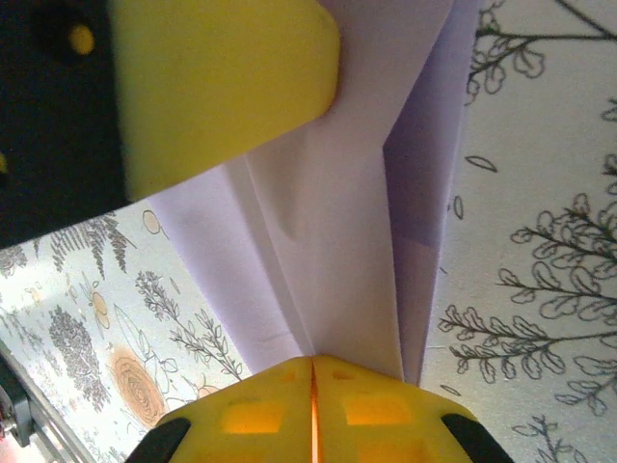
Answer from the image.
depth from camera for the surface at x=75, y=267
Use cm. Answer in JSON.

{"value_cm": 16.4}

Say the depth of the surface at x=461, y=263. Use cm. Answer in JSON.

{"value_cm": 6.5}

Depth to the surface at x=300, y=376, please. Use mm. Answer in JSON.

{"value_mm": 78}

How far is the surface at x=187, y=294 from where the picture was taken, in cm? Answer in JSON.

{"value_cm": 11.9}

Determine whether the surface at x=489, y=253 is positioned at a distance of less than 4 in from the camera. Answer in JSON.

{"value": true}

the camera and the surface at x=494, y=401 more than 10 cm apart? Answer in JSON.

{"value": false}

